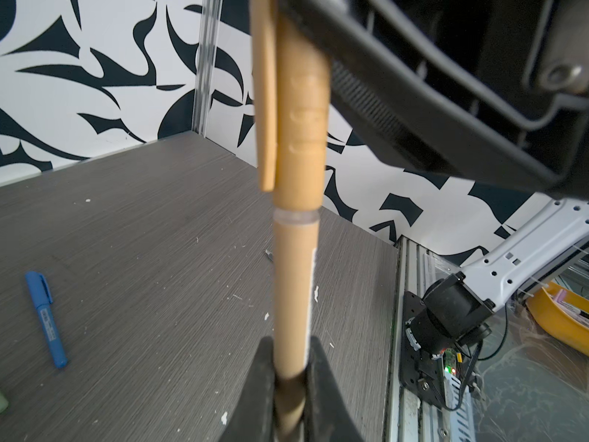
Out of point (84, 375) and point (53, 92), the one further from the camera is point (53, 92).
As the crow flies, point (53, 92) to point (0, 257) is 0.299 m.
The camera's distance to point (391, 286) comes out to 0.561 m.
The additional distance from the camera to point (403, 182), beyond point (578, 147), is 0.604 m.
The direct distance between point (391, 286) and point (403, 182) works out to 0.265 m.
The depth of point (518, 346) is 0.553 m.
The camera's distance to point (0, 257) comes out to 0.331 m.
